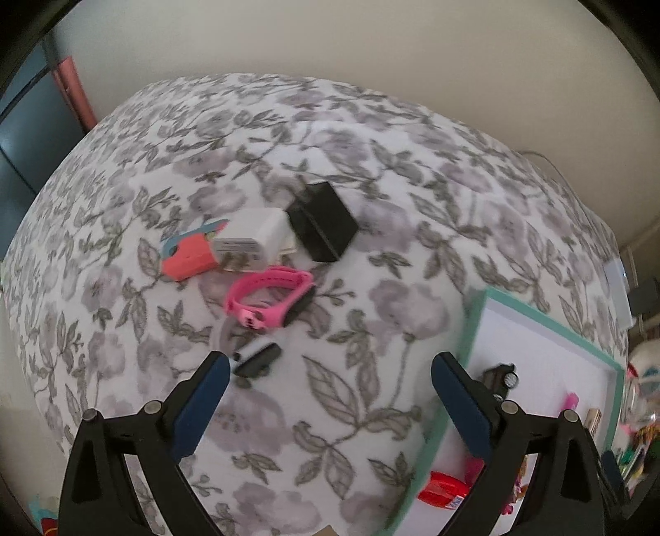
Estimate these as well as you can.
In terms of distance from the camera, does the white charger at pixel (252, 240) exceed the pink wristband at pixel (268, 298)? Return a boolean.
False

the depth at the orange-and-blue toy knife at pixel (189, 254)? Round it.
19 centimetres.

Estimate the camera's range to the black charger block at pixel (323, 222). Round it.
18 centimetres.

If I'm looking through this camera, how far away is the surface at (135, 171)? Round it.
26 centimetres.

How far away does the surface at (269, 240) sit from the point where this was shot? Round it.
15 centimetres.

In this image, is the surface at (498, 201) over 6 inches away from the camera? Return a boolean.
True

